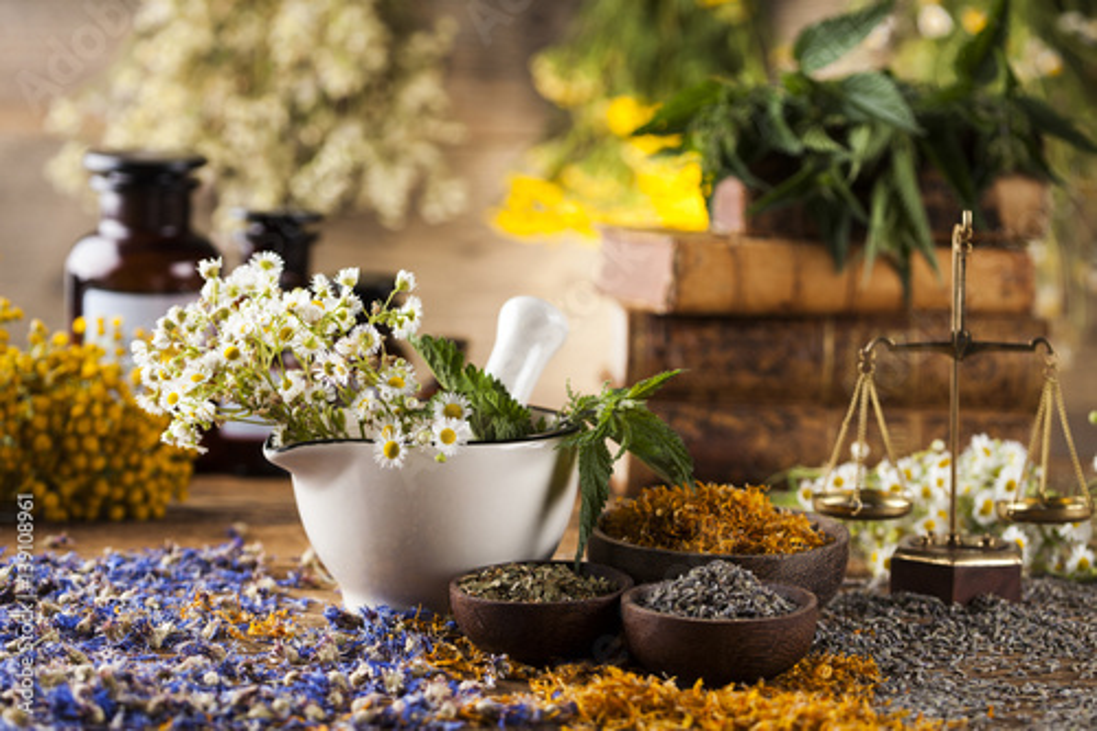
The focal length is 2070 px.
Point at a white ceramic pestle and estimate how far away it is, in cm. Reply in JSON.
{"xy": [525, 343], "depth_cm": 90.9}
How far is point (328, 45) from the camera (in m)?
1.448
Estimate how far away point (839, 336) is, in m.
1.130
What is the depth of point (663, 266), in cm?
111.7
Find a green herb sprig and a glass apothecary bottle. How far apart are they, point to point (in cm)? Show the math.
Green herb sprig: at (628, 437), depth ≈ 84.9 cm
Glass apothecary bottle: at (137, 242), depth ≈ 109.3 cm
Difference across the image ≈ 26.7 cm
Depth difference = 109.3 - 84.9 = 24.4 cm
Straight-line distance = √(difference across the image² + depth difference²) = √(26.7² + 24.4²) = 36.2 cm
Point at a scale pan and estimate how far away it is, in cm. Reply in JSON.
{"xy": [861, 505], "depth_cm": 90.9}
